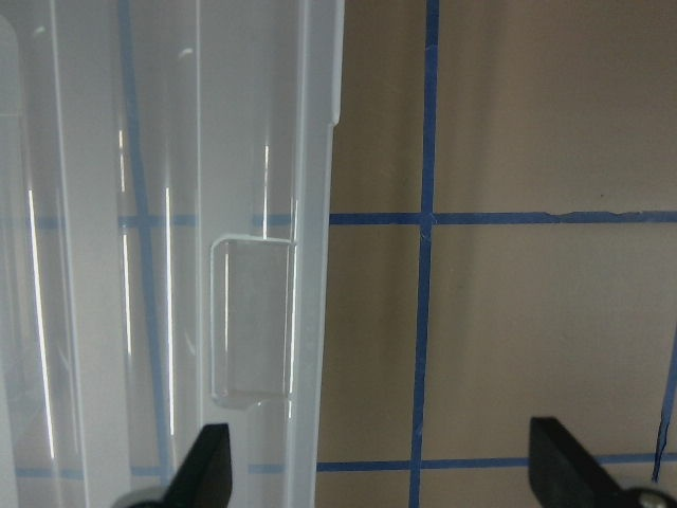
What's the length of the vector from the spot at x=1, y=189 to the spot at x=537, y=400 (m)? 0.505 metres
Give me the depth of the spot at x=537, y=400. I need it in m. 0.464 metres
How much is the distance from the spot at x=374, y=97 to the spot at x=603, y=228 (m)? 0.227 metres
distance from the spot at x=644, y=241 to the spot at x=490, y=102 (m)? 0.186 metres
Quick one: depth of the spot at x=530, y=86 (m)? 0.396 metres
